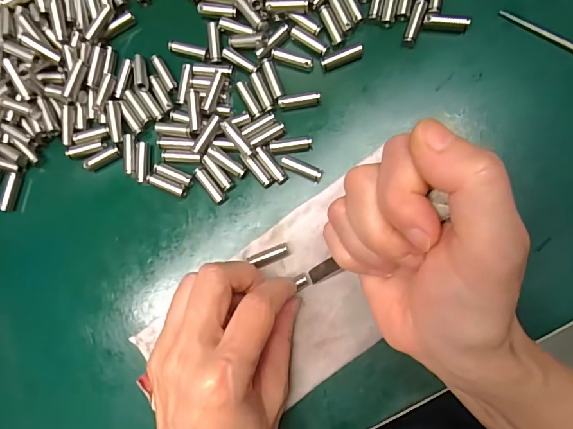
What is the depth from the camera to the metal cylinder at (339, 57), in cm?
23.0
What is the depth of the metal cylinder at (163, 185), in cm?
24.1
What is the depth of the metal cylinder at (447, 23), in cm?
22.1
